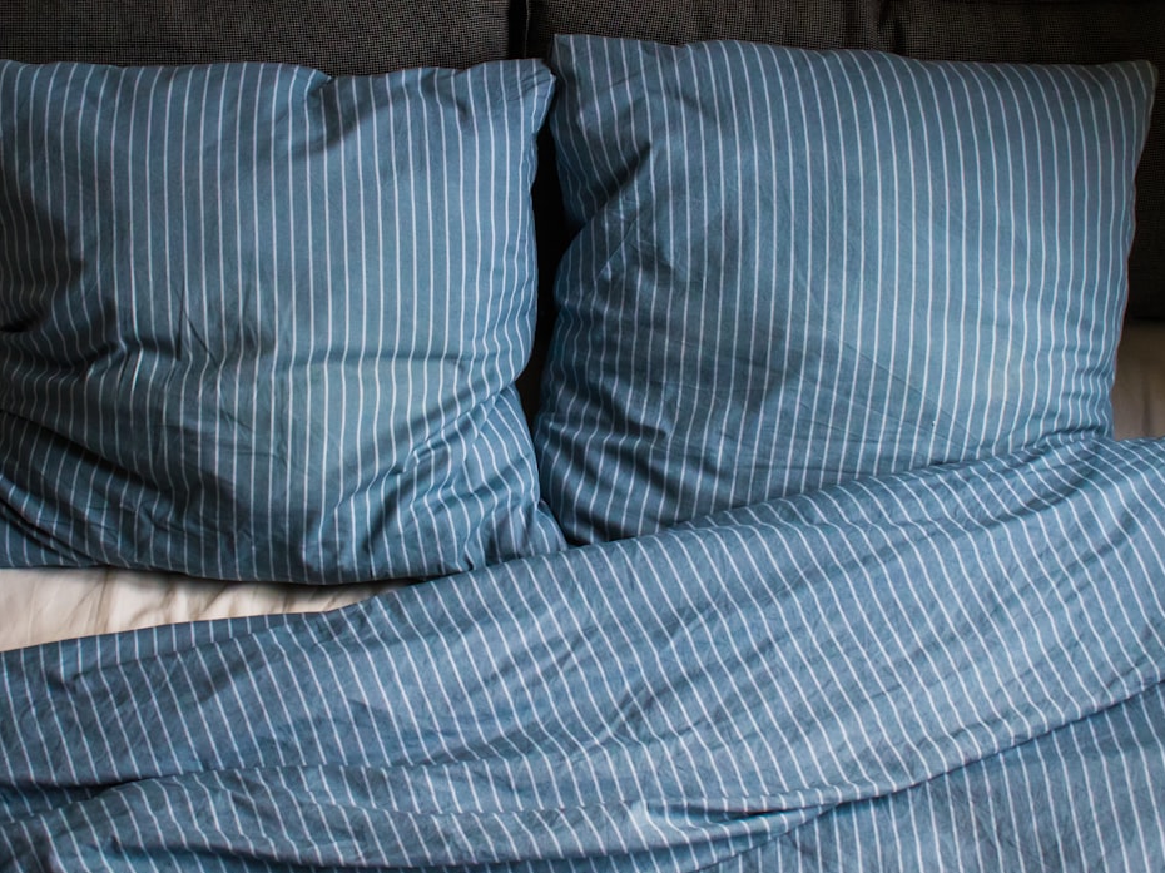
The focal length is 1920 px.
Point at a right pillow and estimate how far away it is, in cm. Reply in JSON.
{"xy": [822, 268], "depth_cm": 238.1}
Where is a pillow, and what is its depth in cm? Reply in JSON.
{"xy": [252, 317], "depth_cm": 231.1}
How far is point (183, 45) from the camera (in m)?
2.533
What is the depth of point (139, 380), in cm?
232.5
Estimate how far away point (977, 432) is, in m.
2.407
